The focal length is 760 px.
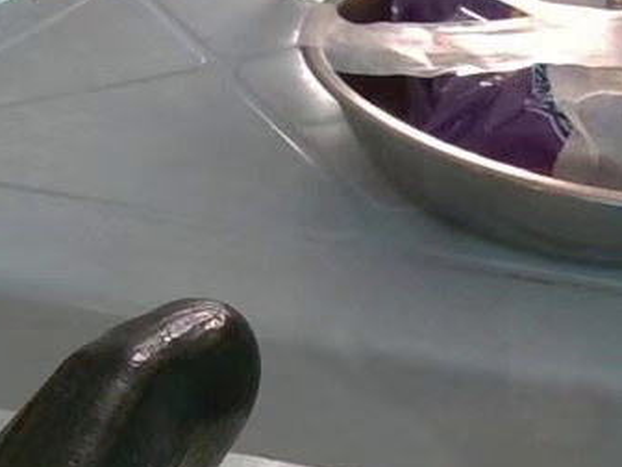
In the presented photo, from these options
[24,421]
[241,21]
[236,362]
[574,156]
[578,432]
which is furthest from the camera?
[241,21]

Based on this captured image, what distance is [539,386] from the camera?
0.483ft

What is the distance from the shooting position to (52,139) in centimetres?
22.0

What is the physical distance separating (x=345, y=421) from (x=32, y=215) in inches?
3.49

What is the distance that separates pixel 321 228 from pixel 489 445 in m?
0.067

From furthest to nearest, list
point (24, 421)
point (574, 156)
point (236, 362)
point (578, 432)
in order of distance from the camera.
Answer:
point (574, 156) > point (578, 432) > point (236, 362) > point (24, 421)

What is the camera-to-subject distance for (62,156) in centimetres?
21.3

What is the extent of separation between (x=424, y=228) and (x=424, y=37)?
0.068m

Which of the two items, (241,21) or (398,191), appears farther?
(241,21)

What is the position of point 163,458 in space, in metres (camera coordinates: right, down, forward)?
(-0.014, 0.022, 0.076)

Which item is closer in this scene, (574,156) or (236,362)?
(236,362)

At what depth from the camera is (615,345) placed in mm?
154

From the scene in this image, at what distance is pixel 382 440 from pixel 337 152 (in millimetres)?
89

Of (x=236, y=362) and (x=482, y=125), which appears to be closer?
(x=236, y=362)

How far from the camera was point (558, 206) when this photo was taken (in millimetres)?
159

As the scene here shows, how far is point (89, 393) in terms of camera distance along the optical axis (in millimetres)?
72

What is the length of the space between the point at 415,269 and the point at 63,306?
0.248 ft

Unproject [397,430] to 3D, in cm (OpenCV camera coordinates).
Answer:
(1.8, 4.1, 15.5)

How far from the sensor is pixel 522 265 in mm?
175

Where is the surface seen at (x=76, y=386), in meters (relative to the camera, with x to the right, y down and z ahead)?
(-0.022, 0.014, 0.074)

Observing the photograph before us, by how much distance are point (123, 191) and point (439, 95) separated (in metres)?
0.085

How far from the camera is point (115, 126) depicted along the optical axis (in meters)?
0.229

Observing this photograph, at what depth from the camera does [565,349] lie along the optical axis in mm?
153
